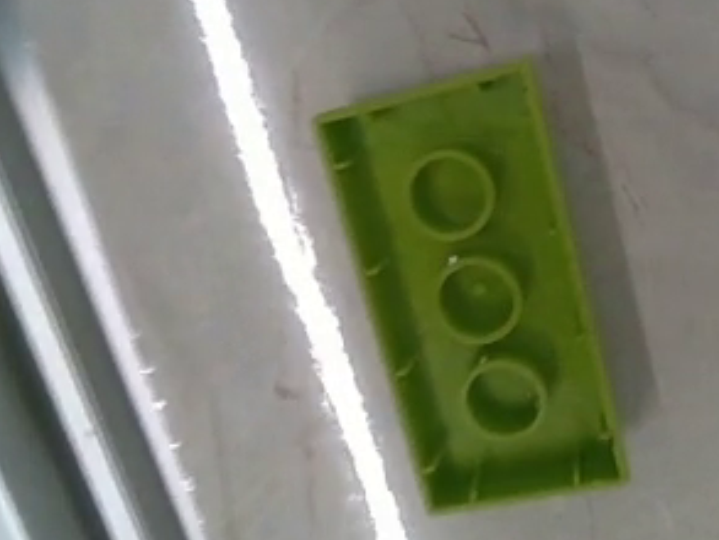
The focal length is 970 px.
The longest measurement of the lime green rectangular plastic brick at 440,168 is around 6.3 centimeters.
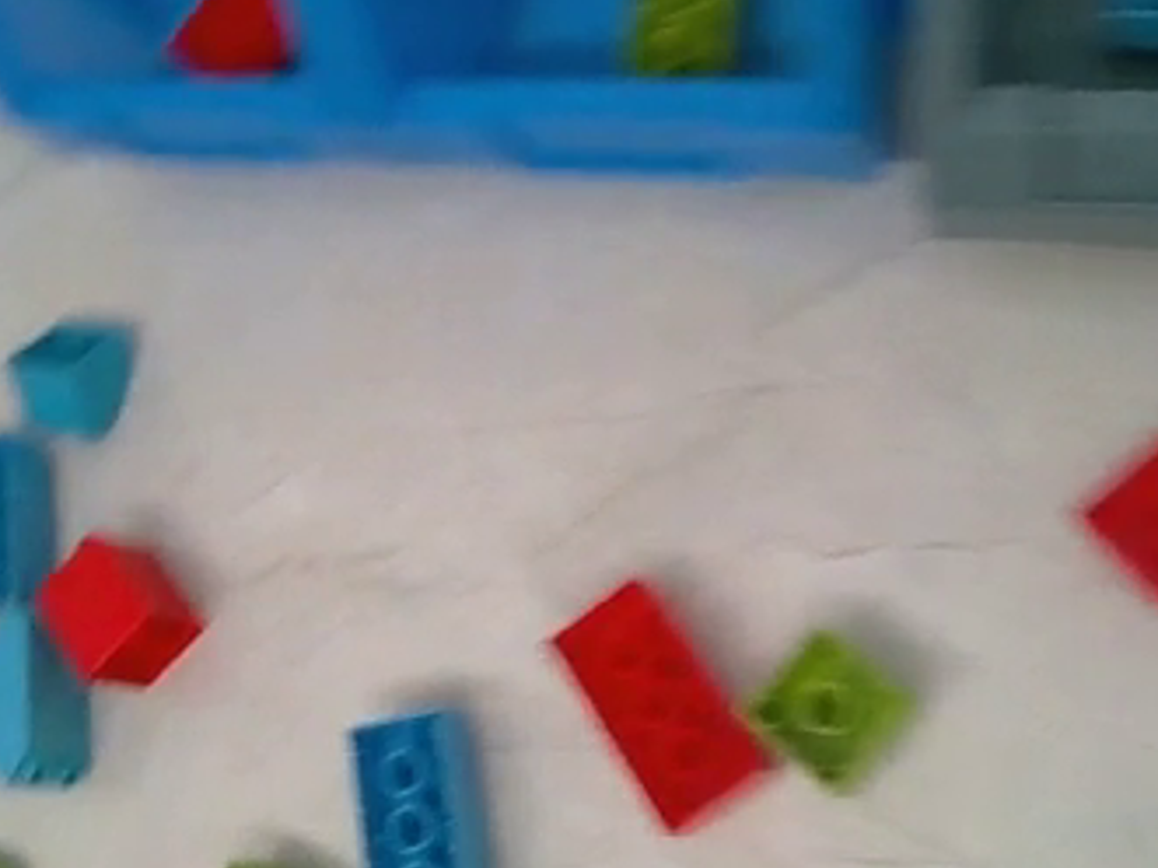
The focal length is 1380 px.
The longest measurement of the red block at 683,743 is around 6.3 centimeters.
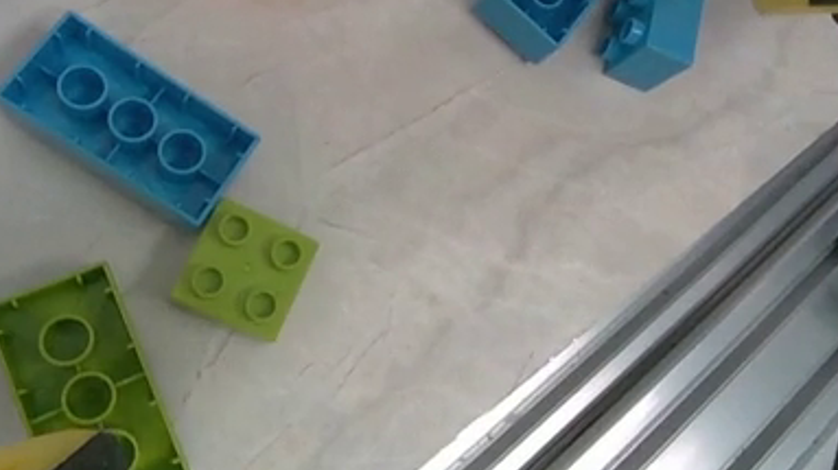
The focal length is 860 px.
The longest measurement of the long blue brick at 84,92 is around 6.3 centimeters.
